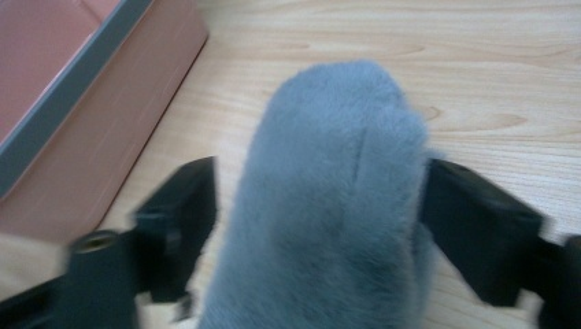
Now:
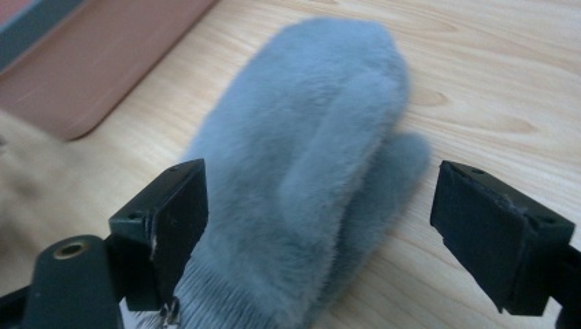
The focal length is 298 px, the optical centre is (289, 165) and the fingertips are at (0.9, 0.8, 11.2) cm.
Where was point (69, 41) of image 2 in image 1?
[68, 142]
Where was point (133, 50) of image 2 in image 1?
[125, 133]
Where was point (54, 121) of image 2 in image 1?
[61, 226]
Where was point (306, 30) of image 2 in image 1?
[309, 81]
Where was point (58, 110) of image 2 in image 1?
[64, 214]
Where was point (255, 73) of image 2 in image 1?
[278, 132]
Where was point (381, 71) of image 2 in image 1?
[393, 104]
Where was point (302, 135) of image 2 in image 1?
[345, 180]
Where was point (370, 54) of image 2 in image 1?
[378, 91]
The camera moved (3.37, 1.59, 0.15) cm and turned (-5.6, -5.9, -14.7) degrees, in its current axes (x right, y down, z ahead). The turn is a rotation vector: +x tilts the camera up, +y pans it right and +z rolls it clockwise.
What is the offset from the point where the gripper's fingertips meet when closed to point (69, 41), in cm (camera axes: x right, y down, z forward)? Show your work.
In image 1: (68, 142)
Lens distortion: small
Without the rotation = (68, 142) rotated by (5.6, 5.9, 14.7) degrees = (124, 66)
Disparity in x = 124 − 69 = 55 px
Pixels from centre = 124 − 289 = -165 px
Depth = (focal length × move right − pixels from centre × move ahead) ÷ disparity = (298 × 3.37 − (-165) × 0.15) ÷ 55 = (1004.26 − (-24.75)) ÷ 55 = 1029.01 ÷ 55 = 18.7 cm
Right of the camera = (x − centre x) × depth ÷ focal length = (69 − 289) × 18.7 ÷ 298 = -13.8 cm
Down from the camera = (y − centre y) × depth ÷ focal length = (41 − 165) × 18.7 ÷ 298 = -7.8 cm
Offset = (right, down, depth) − fingertips = (-13.8, -7.8, 18.7) − (0.9, 0.8, 11.2) = (-14.7, -8.6, 7.5) cm
Between the fingers? no
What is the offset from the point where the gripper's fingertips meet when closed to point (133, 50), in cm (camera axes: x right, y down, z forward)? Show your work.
In image 1: (125, 133)
Lens distortion: small
Without the rotation = (125, 133) rotated by (5.6, 5.9, 14.7) degrees = (176, 70)
Disparity in x = 176 − 133 = 43 px
Pixels from centre = 176 − 289 = -113 px
Depth = (focal length × move right − pixels from centre × move ahead) ÷ disparity = (298 × 3.37 − (-113) × 0.15) ÷ 43 = (1004.26 − (-16.95)) ÷ 43 = 1021.21 ÷ 43 = 23.7 cm
Right of the camera = (x − centre x) × depth ÷ focal length = (133 − 289) × 23.7 ÷ 298 = -12.4 cm
Down from the camera = (y − centre y) × depth ÷ focal length = (50 − 165) × 23.7 ÷ 298 = -9.1 cm
Offset = (right, down, depth) − fingertips = (-12.4, -9.1, 23.7) − (0.9, 0.8, 11.2) = (-13.3, -9.9, 12.5) cm
Between the fingers? no
